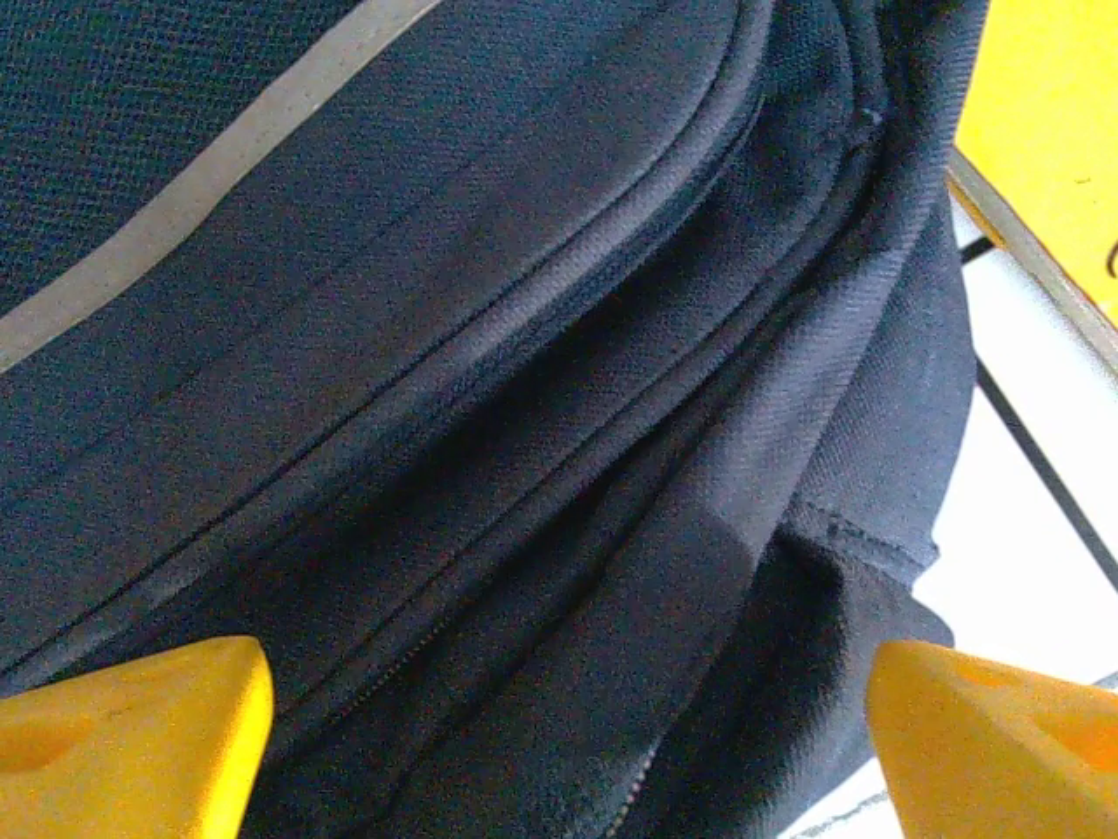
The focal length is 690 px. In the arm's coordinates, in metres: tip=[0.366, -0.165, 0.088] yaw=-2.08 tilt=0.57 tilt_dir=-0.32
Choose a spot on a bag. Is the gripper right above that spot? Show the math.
Bag: pixel (603, 471)
Where the gripper would land: (568, 670)
Gap right in the image ≈ 0.005 m
Gap up in the image ≈ 0.027 m
Image right, in the arm's axes = (cos(yaw), sin(yaw)) = (cos(-2.08), sin(-2.08)) = (-0.487, -0.873)
Image up, in the arm's axes = (-sin(yaw), cos(yaw)) = (0.873, -0.487)
Move = gap right * image right + gap up * image up = 0.005 * (-0.487, -0.873) + 0.027 * (0.873, -0.487) = (0.021, -0.018) m
Goal = tip + move = (0.366, -0.165) + (0.021, -0.018) = (0.387, -0.183) m
Distance to move = sqrt(0.021^2 + (-0.018)^2) = 0.028 m
Lined up (within 0.02 m)? 0.028 >= 0.02, so no
